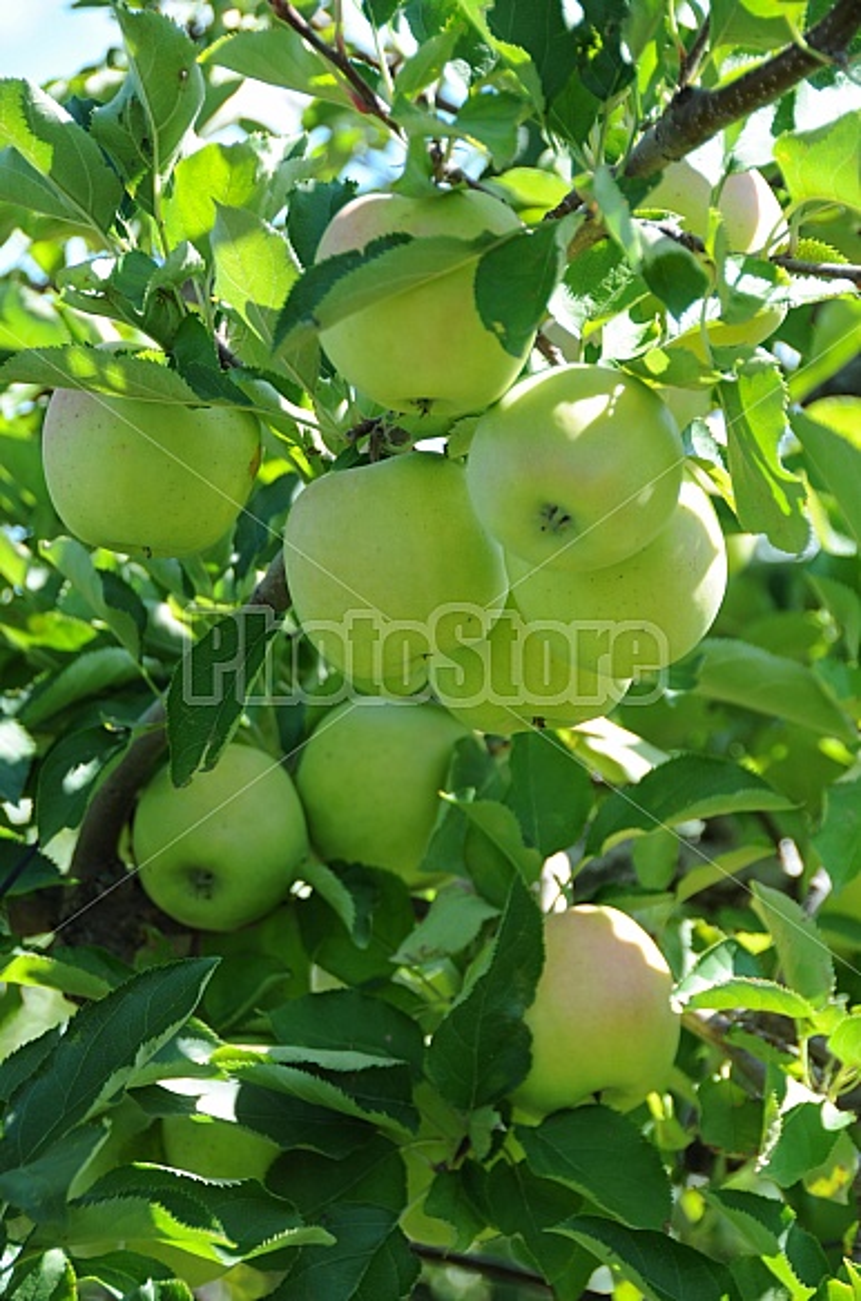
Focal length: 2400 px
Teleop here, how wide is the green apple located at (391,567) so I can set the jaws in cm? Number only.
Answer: 7.4
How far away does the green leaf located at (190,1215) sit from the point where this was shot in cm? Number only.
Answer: 73.4
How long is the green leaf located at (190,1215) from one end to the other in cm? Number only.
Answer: 8.0
